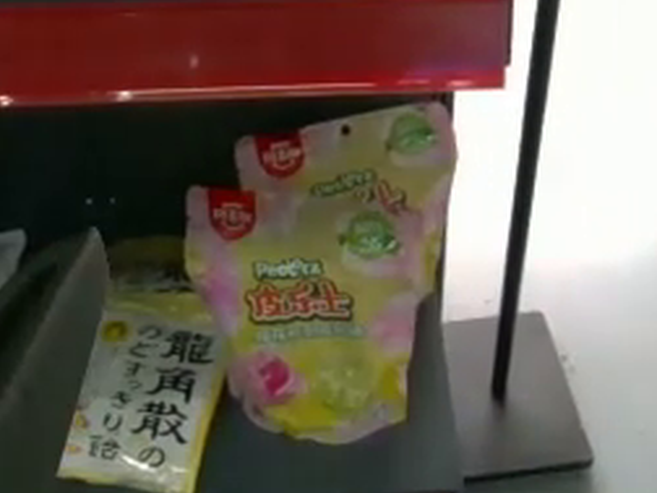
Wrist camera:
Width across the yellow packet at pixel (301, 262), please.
~148 millimeters

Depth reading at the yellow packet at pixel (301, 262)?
~603 millimeters

